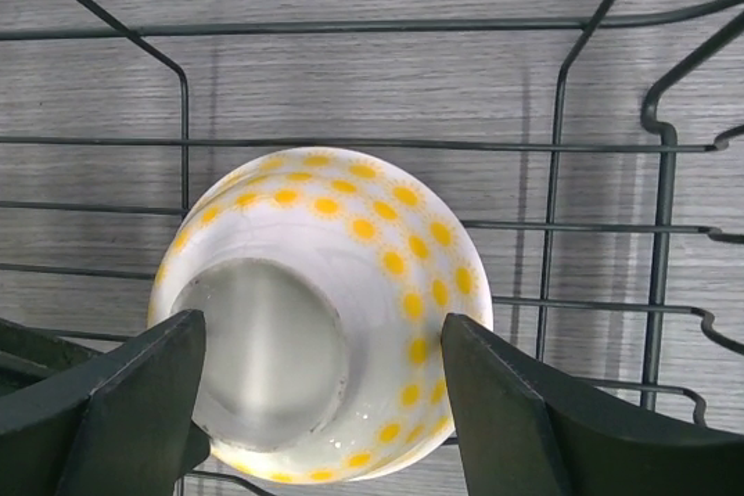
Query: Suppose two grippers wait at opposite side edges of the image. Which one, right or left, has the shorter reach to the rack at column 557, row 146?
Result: Right
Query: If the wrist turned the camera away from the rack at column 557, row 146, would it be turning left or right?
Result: Left
